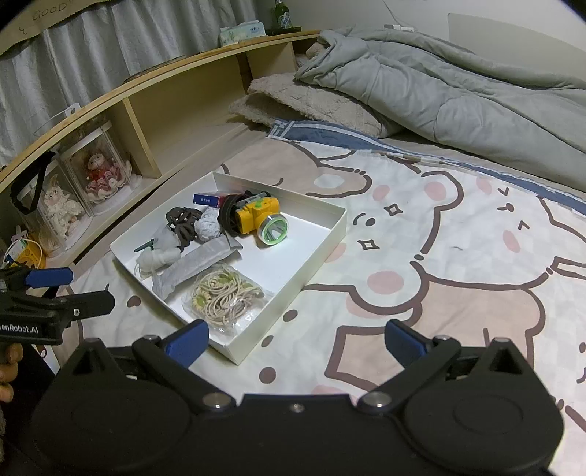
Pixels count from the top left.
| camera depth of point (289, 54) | 0.881 meters |
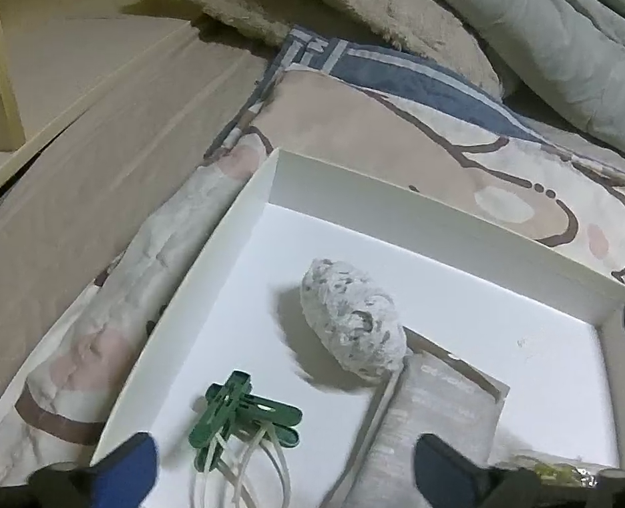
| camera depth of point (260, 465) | 0.234 meters |
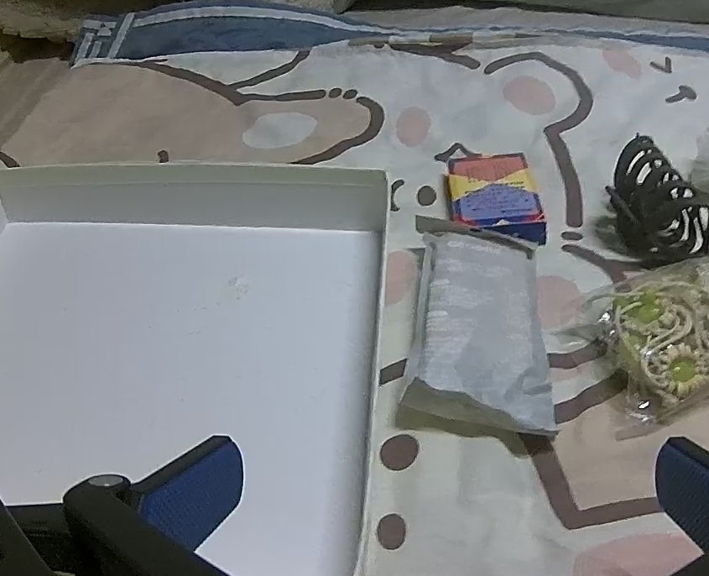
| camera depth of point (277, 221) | 0.429 meters |
